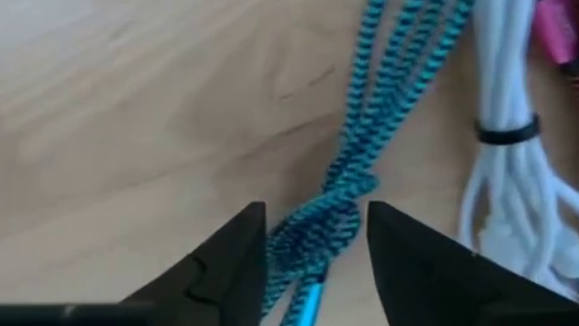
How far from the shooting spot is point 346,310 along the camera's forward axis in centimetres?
14.8

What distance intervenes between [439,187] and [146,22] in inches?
3.84

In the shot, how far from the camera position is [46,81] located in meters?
0.119

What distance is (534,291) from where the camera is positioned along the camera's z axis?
63 mm

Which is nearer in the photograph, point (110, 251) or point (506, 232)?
point (506, 232)

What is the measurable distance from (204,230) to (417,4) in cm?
9.4

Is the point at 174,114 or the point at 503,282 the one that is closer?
the point at 503,282

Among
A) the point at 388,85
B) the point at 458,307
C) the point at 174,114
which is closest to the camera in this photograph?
the point at 458,307

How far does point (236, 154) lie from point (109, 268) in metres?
0.062

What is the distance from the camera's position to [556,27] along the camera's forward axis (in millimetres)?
95

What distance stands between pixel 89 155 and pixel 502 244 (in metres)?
0.124

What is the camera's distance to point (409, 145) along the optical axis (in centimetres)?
11.9

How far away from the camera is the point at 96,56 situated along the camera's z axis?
117 millimetres

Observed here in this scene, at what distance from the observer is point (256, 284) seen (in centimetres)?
8.7

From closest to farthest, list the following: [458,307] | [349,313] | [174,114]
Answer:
[458,307]
[174,114]
[349,313]

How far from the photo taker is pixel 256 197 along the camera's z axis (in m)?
0.133

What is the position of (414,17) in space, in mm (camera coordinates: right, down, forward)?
(30, -35, 97)

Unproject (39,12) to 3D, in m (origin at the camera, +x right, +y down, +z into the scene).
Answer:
(-0.071, -0.043, 0.112)

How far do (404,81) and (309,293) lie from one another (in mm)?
65

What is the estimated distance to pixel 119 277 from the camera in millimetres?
144

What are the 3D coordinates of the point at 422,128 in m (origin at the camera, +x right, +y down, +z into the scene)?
(0.037, -0.010, 0.117)

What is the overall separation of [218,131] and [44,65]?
0.180 ft

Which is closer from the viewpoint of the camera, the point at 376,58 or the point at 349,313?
the point at 376,58
